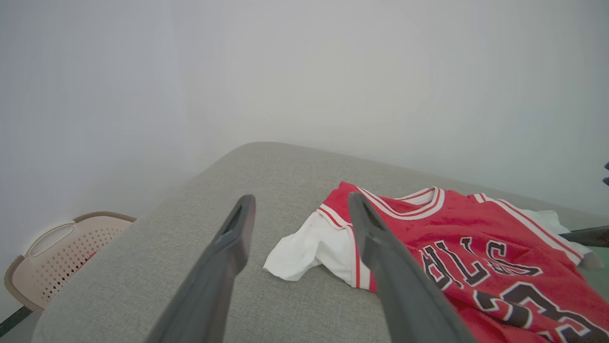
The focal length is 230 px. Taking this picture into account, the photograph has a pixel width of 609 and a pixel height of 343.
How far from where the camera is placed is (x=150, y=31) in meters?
0.65

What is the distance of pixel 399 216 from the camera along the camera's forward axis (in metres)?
0.32

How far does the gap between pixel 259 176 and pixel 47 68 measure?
51.0 cm

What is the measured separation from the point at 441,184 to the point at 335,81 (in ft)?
1.16

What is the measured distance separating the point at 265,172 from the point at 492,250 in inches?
13.99

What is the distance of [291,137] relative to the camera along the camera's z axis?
726 mm

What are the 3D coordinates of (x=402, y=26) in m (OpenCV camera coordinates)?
(0.218, -0.307, 0.516)

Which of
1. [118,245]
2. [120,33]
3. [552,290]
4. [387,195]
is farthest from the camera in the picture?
[120,33]

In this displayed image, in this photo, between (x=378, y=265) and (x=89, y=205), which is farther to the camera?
(x=89, y=205)

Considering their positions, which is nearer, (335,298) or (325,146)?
(335,298)

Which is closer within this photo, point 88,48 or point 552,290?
point 552,290

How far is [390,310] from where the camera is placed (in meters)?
0.07

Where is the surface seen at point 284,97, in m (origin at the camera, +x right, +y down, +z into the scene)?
(-0.057, -0.193, 0.677)

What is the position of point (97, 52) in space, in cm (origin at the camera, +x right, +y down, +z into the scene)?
(-49.7, -27.1, 54.4)

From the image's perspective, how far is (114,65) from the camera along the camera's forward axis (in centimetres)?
58.9

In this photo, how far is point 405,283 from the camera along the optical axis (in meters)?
0.06

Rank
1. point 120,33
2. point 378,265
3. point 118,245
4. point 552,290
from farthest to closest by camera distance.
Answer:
point 120,33
point 118,245
point 552,290
point 378,265

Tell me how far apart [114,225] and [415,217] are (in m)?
0.76

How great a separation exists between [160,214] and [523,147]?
78.2cm

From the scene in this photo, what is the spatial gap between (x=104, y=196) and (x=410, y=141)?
33.86 inches

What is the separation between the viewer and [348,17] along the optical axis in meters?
0.54

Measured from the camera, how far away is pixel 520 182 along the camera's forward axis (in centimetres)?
59.1

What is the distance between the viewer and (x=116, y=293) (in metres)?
0.24
